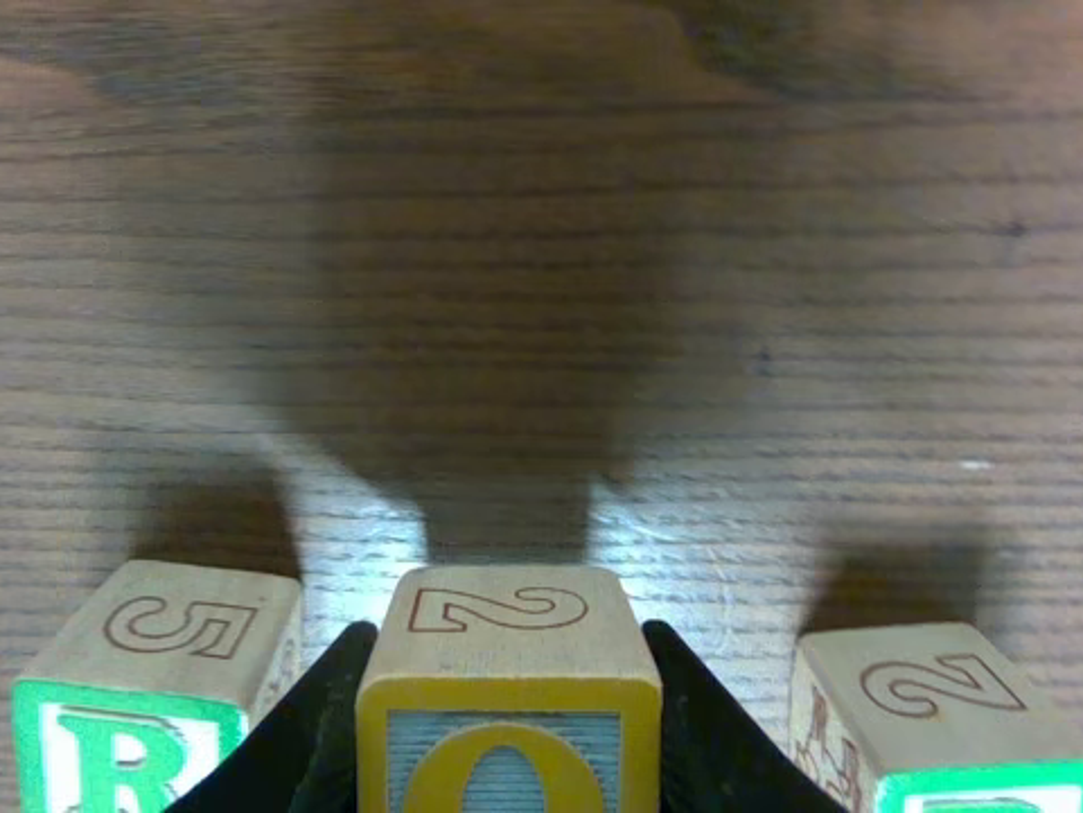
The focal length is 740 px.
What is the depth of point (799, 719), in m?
0.124
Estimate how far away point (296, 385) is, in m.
0.110
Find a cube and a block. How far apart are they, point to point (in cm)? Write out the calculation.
Cube: at (506, 707), depth ≈ 7.3 cm
Block: at (928, 732), depth ≈ 10.1 cm
Gap across the image ≈ 6.1 cm
Depth gap = 10.1 − 7.3 = 2.8 cm
Total distance = √(gap across the image² + depth gap²) = √(6.1² + 2.8²) = 6.7 cm
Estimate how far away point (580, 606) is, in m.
0.087
